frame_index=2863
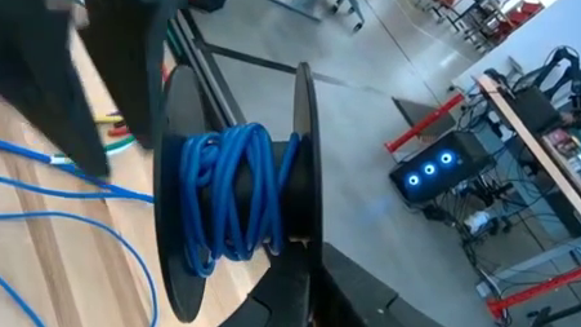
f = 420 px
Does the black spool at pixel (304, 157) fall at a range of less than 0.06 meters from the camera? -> nope
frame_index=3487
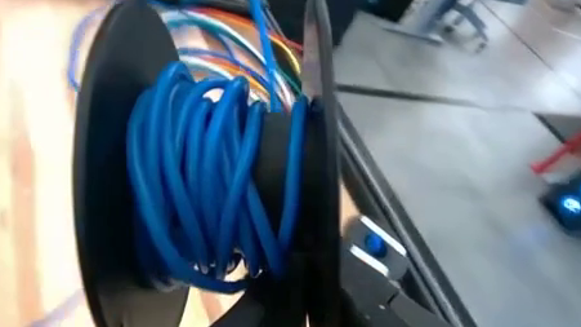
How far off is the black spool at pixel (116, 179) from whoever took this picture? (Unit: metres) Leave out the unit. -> 0.09
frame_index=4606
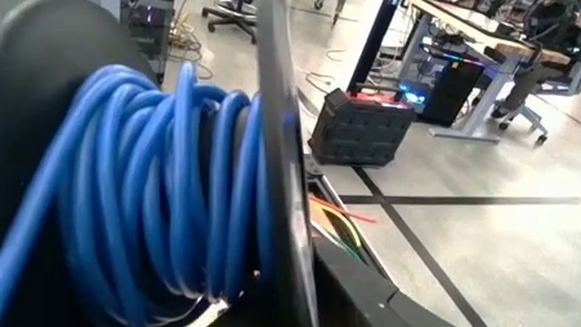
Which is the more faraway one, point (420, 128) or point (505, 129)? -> point (505, 129)
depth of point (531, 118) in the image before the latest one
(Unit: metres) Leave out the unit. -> 3.21
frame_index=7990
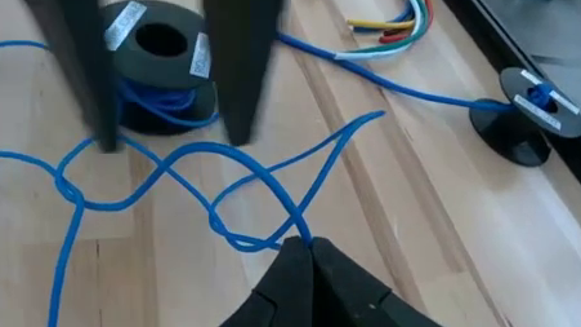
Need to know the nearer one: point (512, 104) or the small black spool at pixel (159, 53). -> small black spool at pixel (159, 53)
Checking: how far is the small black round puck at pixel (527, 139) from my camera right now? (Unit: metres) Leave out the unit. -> 0.32
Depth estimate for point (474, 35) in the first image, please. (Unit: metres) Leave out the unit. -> 5.60
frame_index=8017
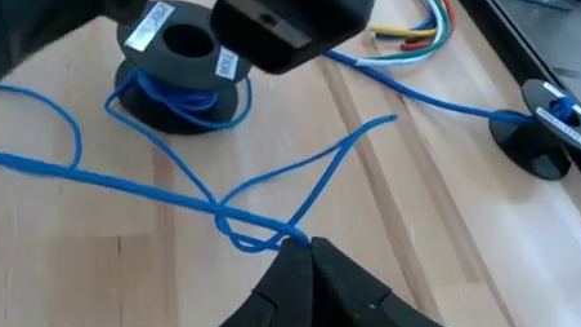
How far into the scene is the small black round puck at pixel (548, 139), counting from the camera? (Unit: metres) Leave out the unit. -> 0.30
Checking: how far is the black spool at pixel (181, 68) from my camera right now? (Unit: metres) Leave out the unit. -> 0.20
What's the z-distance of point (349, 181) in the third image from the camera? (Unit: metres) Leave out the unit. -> 2.24
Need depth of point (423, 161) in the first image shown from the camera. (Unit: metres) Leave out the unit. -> 2.59
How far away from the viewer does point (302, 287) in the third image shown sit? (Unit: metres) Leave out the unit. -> 0.06
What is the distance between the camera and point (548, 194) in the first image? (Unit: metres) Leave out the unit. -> 2.63
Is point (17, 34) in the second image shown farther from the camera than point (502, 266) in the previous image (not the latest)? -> yep
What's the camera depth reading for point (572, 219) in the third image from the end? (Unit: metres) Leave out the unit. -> 2.63
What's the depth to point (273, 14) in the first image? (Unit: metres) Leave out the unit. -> 2.94
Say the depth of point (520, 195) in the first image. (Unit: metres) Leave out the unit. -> 2.81
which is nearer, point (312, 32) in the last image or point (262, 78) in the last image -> point (312, 32) in the last image
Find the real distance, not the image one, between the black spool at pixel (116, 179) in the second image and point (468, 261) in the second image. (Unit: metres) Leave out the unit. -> 1.92
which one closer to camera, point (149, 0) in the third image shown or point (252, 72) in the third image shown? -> point (149, 0) in the third image shown
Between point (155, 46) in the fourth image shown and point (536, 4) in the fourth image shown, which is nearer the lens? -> point (155, 46) in the fourth image shown
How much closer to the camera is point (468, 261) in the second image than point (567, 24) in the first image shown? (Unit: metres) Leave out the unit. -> 2.69
